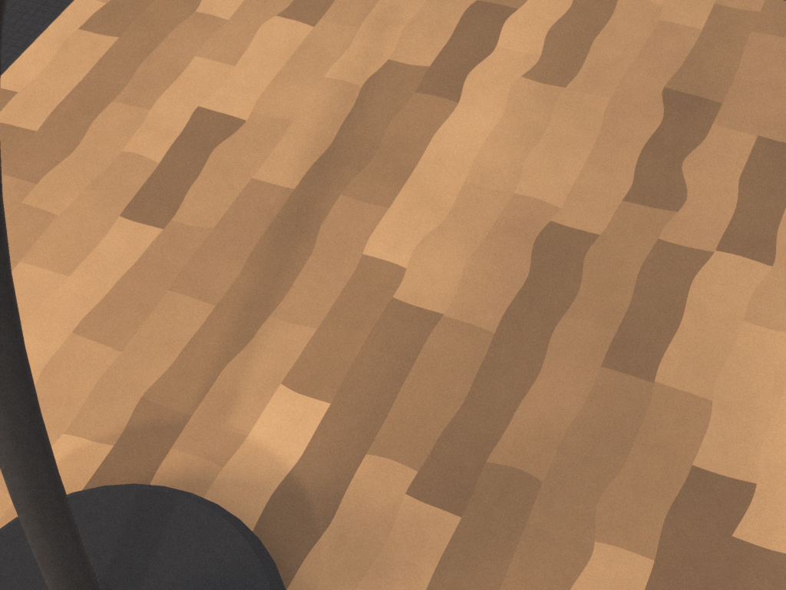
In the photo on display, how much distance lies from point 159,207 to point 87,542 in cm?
19.1

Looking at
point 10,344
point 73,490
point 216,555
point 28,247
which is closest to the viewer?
point 10,344

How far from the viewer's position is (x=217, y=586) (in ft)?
1.55

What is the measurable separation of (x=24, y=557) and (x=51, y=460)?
123 mm

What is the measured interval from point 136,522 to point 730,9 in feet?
1.34

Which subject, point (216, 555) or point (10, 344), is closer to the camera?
point (10, 344)

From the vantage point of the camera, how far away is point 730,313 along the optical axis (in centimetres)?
56.3

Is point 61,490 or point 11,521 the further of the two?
point 11,521

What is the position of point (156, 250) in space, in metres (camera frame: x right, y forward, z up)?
(-0.107, 0.609, 0.020)

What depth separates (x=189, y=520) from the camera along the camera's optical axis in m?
0.49

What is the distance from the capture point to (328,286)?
1.928ft

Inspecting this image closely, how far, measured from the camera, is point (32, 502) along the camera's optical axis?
0.38m

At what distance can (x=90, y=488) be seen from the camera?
509 millimetres

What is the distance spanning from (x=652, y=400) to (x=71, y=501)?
0.23 m

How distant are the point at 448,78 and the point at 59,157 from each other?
0.20 m

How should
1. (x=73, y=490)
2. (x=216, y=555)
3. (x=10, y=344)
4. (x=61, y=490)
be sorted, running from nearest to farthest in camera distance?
(x=10, y=344) < (x=61, y=490) < (x=216, y=555) < (x=73, y=490)

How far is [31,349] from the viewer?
57.5 centimetres

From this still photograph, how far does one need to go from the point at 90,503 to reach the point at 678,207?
28.8 cm

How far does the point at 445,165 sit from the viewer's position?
0.63 m

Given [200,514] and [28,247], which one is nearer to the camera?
[200,514]

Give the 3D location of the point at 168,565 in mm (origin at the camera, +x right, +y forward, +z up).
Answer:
(-80, 479, -96)

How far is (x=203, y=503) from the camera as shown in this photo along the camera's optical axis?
497 mm

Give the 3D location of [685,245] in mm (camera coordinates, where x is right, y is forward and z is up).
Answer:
(128, 590, 22)
